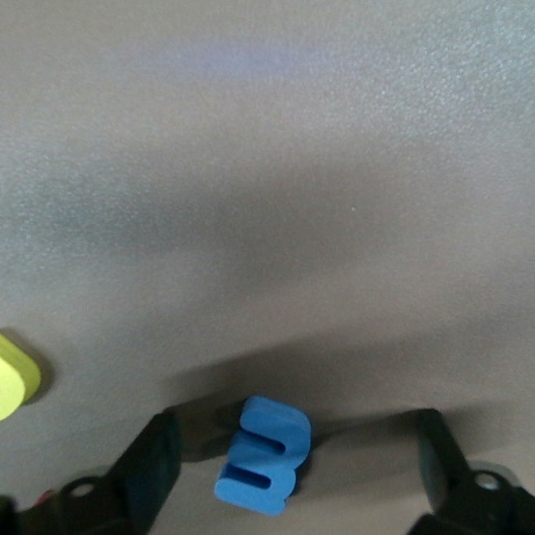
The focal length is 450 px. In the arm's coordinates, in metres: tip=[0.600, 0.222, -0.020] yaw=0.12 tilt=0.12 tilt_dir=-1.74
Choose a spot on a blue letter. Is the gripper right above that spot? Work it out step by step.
Blue letter: pixel (262, 456)
Spot straight below the gripper: (299, 421)
Error right in the picture ≈ -0.010 m
Error up in the picture ≈ 0.002 m
Picture right, in the arm's axes = (cos(yaw), sin(yaw)) = (cos(0.12), sin(0.12)) = (0.993, 0.120)
Picture up, in the arm's axes = (-sin(yaw), cos(yaw)) = (-0.120, 0.993)
Move = error right × picture right + error up × picture up = -0.010 × (0.993, 0.120) + 0.002 × (-0.120, 0.993) = (-0.010, 0.001) m
New position = tip + move = (0.600, 0.222) + (-0.010, 0.001) = (0.590, 0.223) m
Distance to move = √((-0.010)² + 0.001²) = 0.010 m
Lined up (within 0.02 m)? 0.010 < 0.02, so yes
